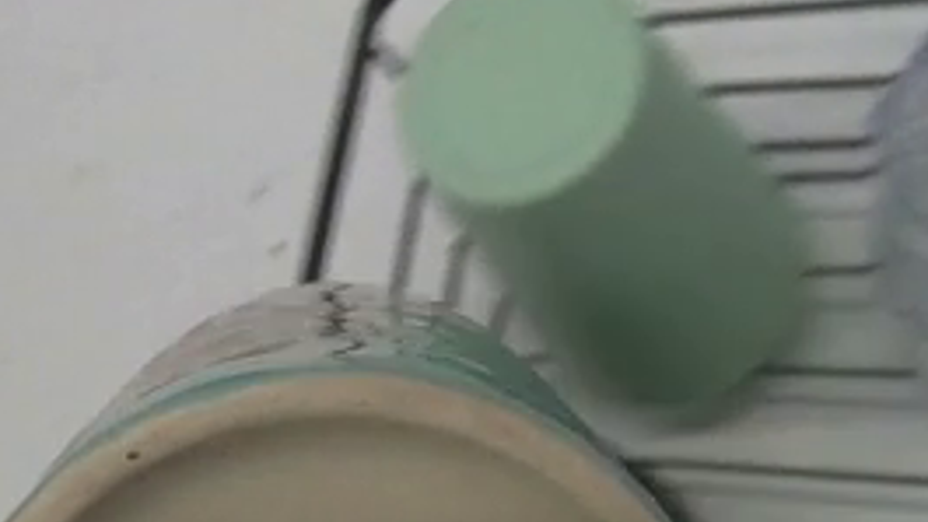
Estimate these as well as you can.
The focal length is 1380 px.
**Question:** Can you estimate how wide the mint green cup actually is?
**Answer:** Just about 6.6 cm.

